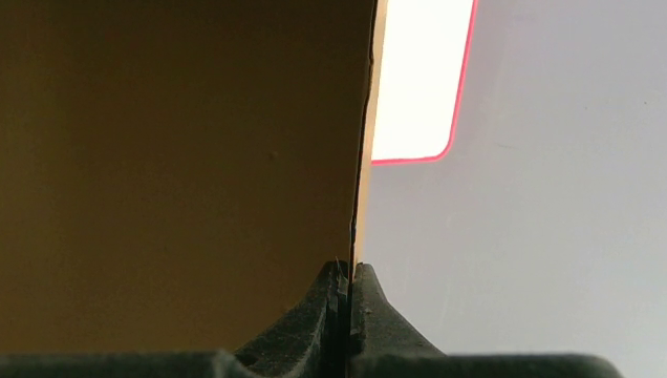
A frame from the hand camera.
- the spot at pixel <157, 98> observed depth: 169 millimeters.
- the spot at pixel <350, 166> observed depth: 159 millimeters.
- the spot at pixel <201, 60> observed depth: 165 millimeters.
